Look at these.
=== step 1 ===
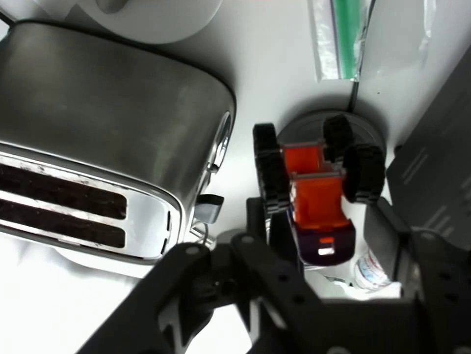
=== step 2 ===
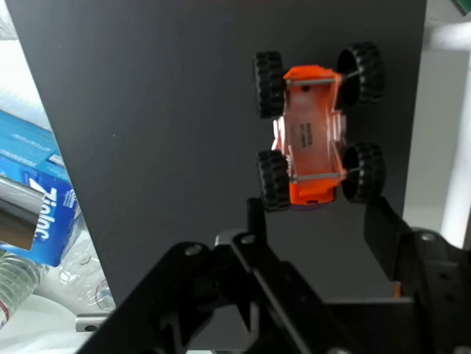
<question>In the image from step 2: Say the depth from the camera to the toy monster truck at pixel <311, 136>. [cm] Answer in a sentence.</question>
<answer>The camera depth at the toy monster truck at pixel <311, 136> is 15.3cm.</answer>
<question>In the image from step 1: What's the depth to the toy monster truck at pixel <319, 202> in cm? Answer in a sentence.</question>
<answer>The z-distance from the camera to the toy monster truck at pixel <319, 202> is 15.5cm.</answer>
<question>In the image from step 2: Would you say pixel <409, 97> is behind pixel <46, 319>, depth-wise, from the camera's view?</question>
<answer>no</answer>
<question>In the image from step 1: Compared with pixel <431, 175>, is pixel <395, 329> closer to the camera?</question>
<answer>yes</answer>
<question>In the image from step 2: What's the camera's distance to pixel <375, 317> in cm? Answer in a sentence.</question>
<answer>The distance between the camera and pixel <375, 317> comes out to 8.9cm.</answer>
